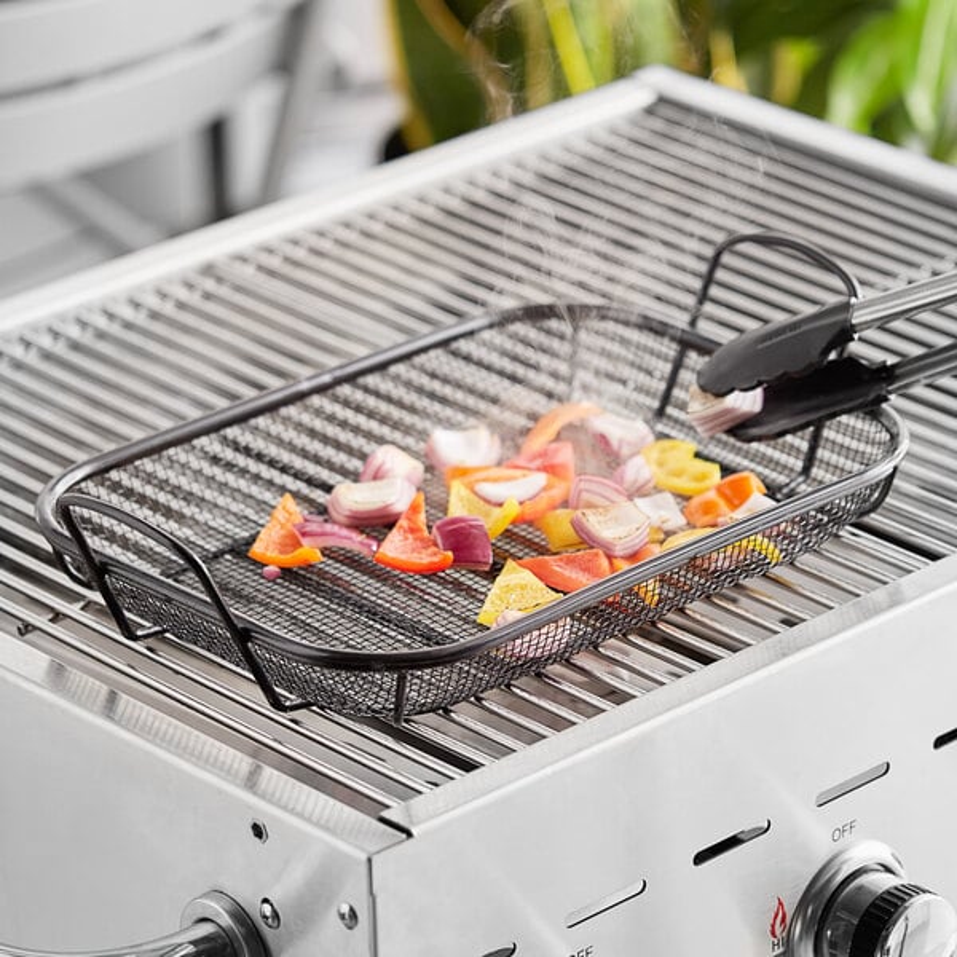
<question>real length of the grill basket at (396, 618)? Answer in a sentence.</question>
<answer>In the real world, the longest dimension of the grill basket at (396, 618) is about 1.2 feet.</answer>
<question>What is the depth value of the grill basket at (396, 618)? Answer in a sentence.</question>
<answer>From where the picture was taken, the grill basket at (396, 618) is about 4.5 feet away.</answer>
